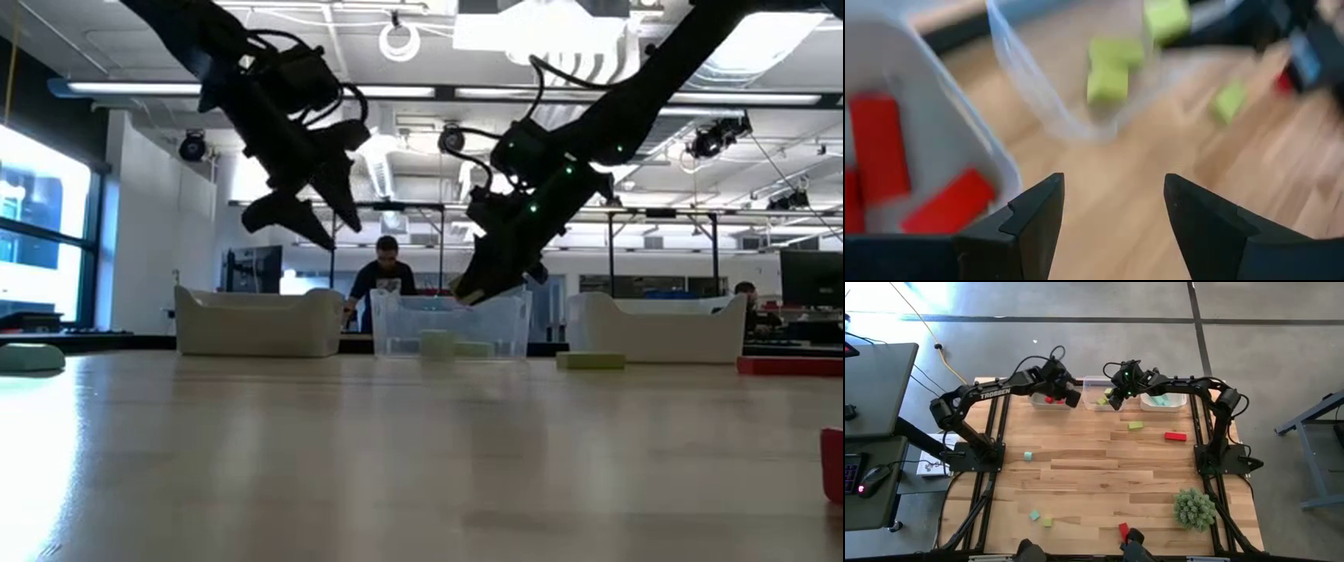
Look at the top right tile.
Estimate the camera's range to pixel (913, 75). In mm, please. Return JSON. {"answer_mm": 180}
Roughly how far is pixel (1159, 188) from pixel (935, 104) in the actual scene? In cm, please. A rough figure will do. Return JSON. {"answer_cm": 23}
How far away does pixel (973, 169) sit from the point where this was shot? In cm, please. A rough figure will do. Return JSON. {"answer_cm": 19}
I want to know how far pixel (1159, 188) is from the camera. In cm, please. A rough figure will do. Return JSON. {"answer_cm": 27}
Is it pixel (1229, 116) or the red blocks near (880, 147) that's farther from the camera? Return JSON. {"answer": "pixel (1229, 116)"}
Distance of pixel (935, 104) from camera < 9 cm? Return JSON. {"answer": false}
